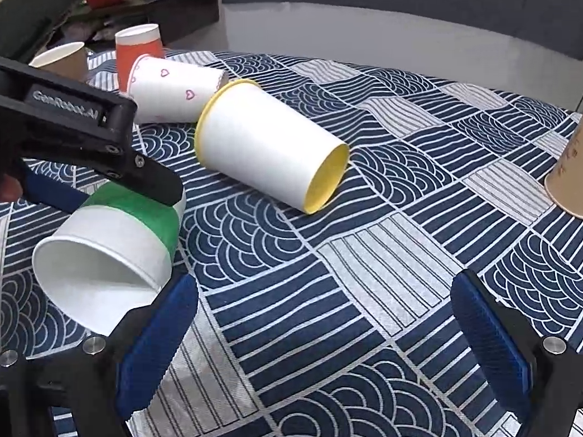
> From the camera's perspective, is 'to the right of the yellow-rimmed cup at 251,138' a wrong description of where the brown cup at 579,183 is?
No.
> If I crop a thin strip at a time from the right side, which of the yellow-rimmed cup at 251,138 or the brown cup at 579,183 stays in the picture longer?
The yellow-rimmed cup.
